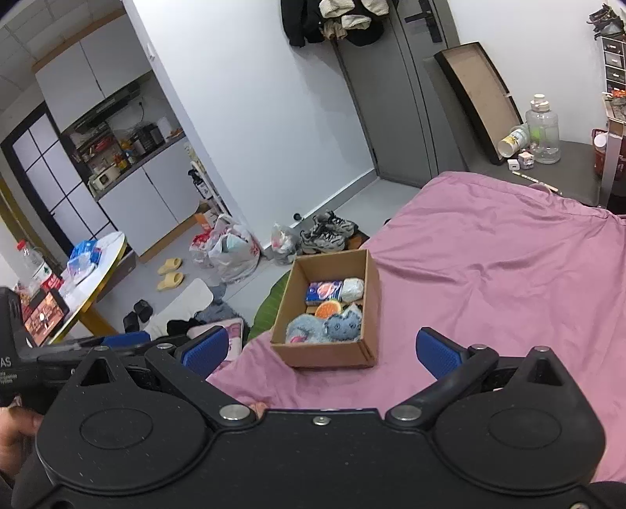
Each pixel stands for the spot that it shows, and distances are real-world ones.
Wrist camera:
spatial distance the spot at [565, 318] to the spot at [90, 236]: 342.0 centimeters
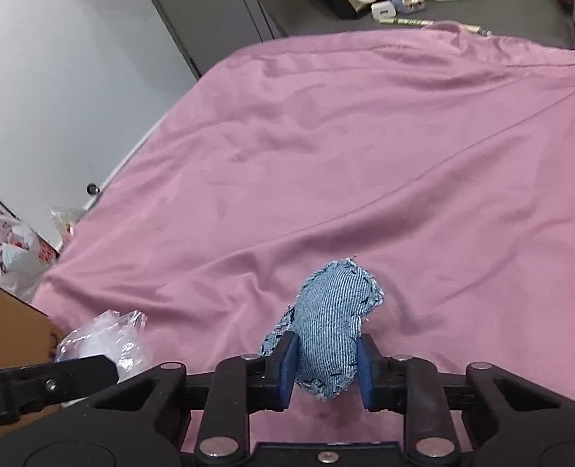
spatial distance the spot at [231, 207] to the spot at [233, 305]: 8.8 centimeters
